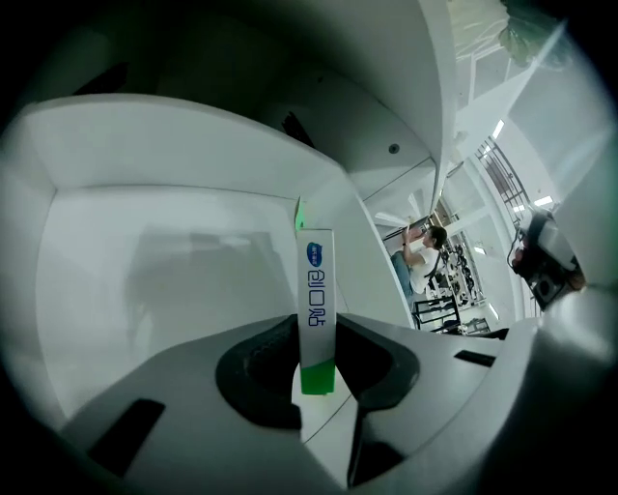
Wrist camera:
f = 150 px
Input: How far is the spot at (374, 120) from where the picture was taken (inches)? Answer in a sentence.
Output: The estimated depth of the spot at (374, 120) from the camera is 6.4 inches.
Input: What distance is the spot at (408, 133) from the camera at (inches)? Answer in a sentence.
Output: Relative to the camera, the spot at (408, 133) sits at a depth of 5.4 inches.
Input: Let me know the depth of the spot at (221, 186). (in inches) Answer in a sentence.
Output: From the lens, the spot at (221, 186) is about 5.2 inches away.
Input: Which is the far one, the spot at (247, 313) or the spot at (396, 133)? Answer in a sentence.
Output: Checking the spot at (247, 313) against the spot at (396, 133), the farther from the camera turns out to be the spot at (396, 133).
